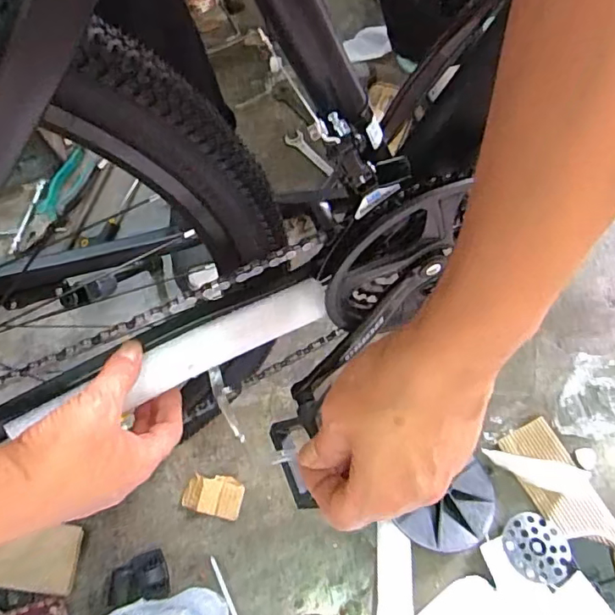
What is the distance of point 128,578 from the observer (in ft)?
2.02

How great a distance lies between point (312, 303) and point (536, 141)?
24.4cm

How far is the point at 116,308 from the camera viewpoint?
2.477ft

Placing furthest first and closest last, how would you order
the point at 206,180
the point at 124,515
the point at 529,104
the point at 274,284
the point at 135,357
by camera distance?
1. the point at 124,515
2. the point at 274,284
3. the point at 135,357
4. the point at 206,180
5. the point at 529,104

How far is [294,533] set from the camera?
639 millimetres

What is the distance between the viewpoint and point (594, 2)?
162mm

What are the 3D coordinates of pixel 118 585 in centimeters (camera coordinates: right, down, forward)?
(-21.9, 32.2, 61.0)

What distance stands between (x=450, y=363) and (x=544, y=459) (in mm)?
520

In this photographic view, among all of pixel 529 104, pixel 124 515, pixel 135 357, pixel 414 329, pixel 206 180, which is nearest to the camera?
pixel 529 104

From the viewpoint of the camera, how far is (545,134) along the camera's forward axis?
18.3 cm

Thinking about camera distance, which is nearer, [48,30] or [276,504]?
[48,30]

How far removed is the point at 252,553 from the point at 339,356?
0.32 m

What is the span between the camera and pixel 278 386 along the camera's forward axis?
28.03 inches

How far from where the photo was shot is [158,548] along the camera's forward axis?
637 millimetres

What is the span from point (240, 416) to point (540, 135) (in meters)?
0.57

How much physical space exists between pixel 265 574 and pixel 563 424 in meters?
0.40

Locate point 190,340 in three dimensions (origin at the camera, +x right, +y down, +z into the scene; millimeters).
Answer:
(-88, 24, 394)

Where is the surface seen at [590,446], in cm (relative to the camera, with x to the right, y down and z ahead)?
(34.8, 17.0, 64.8)

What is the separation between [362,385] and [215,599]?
47.9cm

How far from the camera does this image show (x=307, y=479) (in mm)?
317

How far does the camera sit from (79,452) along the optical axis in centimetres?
29.3

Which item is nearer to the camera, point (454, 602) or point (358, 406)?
point (358, 406)
